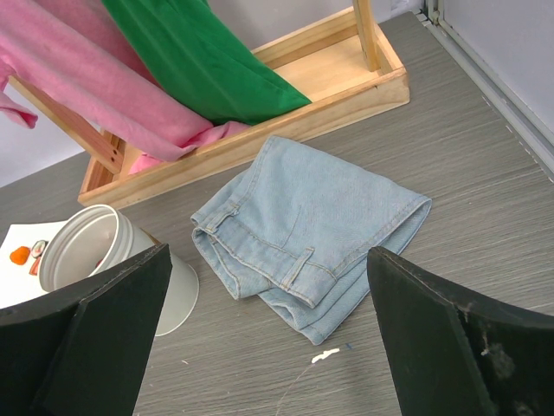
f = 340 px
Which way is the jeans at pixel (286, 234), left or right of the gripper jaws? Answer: Going by the photo, right.
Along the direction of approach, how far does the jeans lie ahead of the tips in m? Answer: Roughly 0.172 m ahead of the tips.
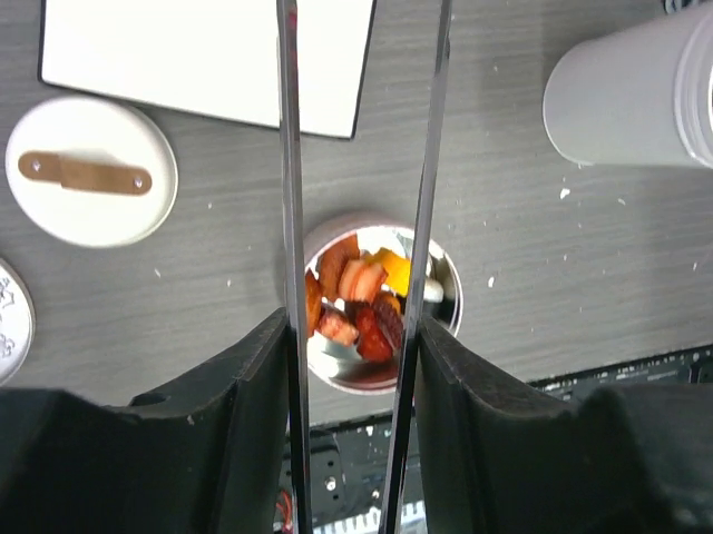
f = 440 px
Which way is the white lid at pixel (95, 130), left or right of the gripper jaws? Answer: Going by the photo, left.
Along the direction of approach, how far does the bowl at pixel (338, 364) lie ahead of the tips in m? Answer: Roughly 0.098 m ahead of the tips.
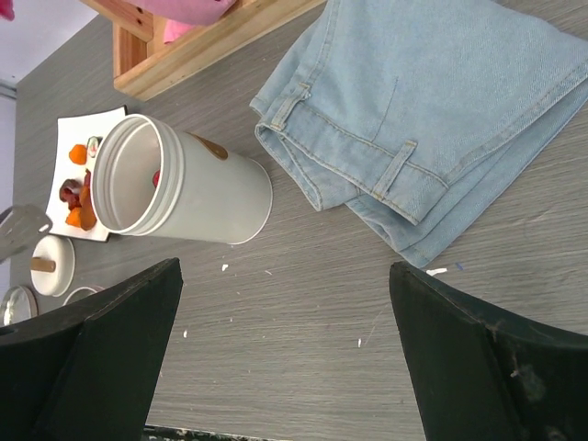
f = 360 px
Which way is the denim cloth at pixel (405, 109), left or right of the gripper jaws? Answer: Going by the photo, right.
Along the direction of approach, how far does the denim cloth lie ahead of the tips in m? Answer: Roughly 0.205 m ahead of the tips.
